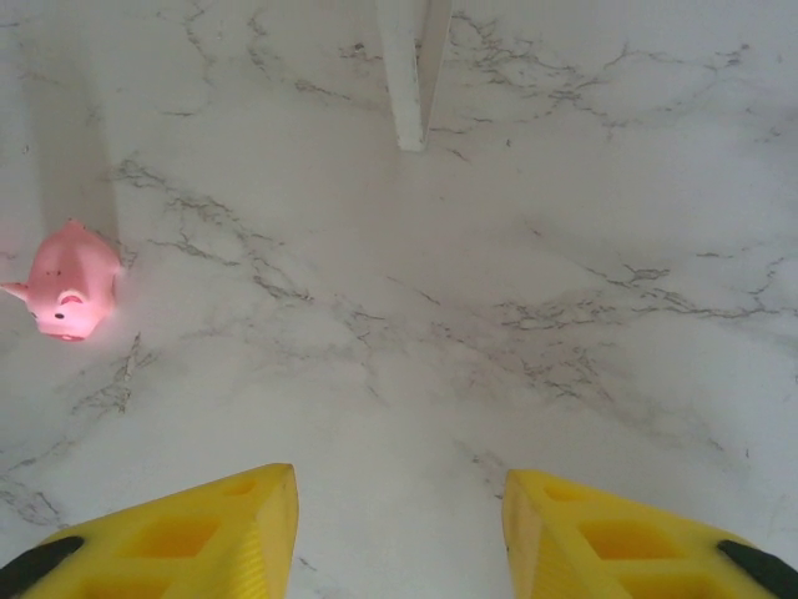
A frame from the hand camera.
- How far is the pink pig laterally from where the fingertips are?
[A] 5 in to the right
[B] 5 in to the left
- B
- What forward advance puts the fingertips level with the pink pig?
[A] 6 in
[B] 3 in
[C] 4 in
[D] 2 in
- C
